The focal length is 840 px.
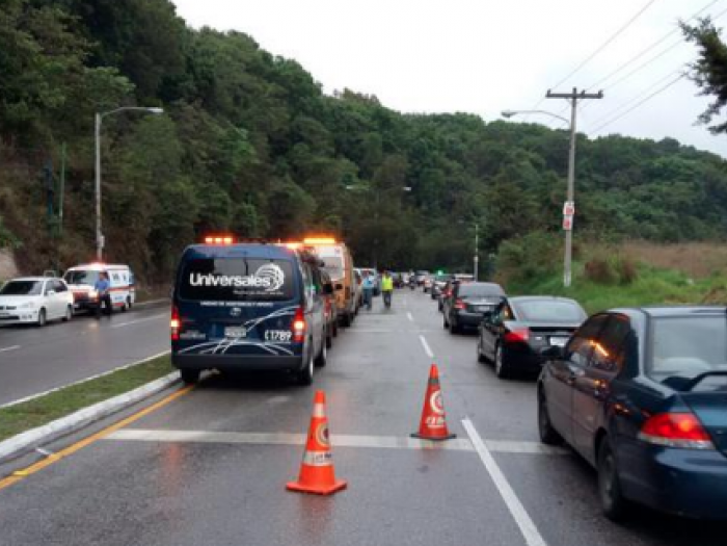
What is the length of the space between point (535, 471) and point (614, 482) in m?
1.65

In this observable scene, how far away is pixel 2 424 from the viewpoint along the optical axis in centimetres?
878

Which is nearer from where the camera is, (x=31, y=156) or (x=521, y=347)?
(x=521, y=347)

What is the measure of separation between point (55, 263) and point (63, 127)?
1143cm

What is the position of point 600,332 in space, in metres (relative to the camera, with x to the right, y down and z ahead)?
(2.08, 0.52, 7.49)

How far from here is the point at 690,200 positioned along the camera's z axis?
2926 inches

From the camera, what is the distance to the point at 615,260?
35.3 meters

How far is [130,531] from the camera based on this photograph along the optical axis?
5.82 meters

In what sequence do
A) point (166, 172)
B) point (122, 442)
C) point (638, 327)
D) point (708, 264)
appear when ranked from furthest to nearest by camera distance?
1. point (166, 172)
2. point (708, 264)
3. point (122, 442)
4. point (638, 327)

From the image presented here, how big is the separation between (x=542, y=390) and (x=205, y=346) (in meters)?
5.24

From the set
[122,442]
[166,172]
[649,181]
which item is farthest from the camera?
[649,181]

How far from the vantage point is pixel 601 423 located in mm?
6532

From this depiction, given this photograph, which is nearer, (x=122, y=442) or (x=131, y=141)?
(x=122, y=442)

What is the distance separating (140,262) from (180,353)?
39.7 meters

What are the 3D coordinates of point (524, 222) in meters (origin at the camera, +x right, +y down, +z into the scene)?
(11.48, -3.62, 60.69)

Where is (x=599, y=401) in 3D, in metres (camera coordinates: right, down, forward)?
(1.83, 1.00, 6.65)

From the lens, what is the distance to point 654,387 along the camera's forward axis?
586cm

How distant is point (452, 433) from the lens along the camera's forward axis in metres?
9.35

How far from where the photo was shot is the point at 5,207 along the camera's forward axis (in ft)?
120

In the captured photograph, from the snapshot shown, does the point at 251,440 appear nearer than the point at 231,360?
Yes

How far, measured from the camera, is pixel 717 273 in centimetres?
3175

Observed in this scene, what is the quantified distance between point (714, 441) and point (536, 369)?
8.69 metres

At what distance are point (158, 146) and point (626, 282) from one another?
2915 centimetres
